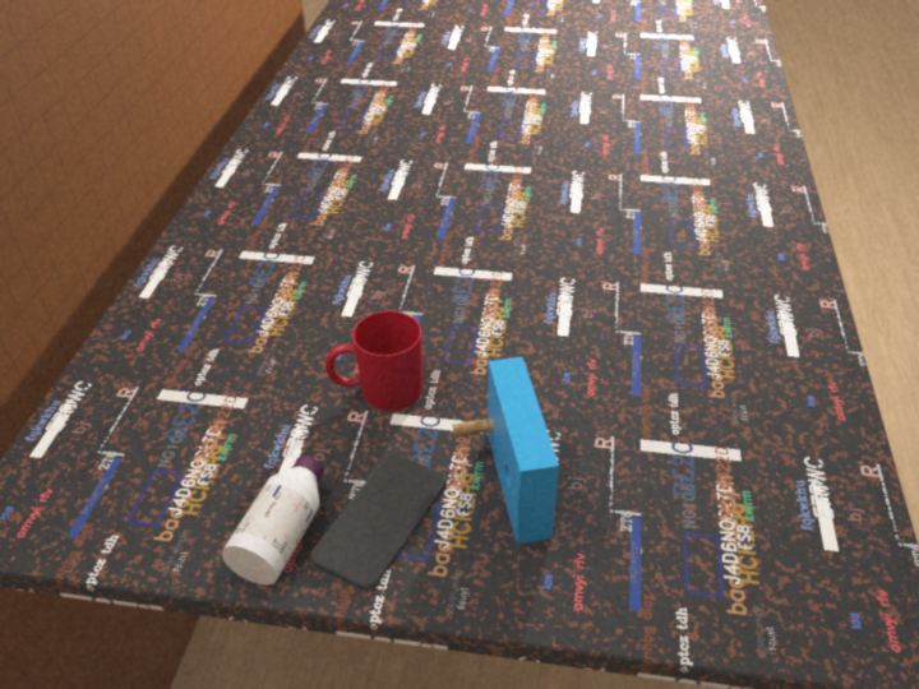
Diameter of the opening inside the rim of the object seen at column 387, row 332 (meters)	0.07 m
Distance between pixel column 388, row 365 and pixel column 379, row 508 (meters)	0.15 m
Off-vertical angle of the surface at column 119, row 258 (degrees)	0°
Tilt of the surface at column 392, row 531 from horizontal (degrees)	0°
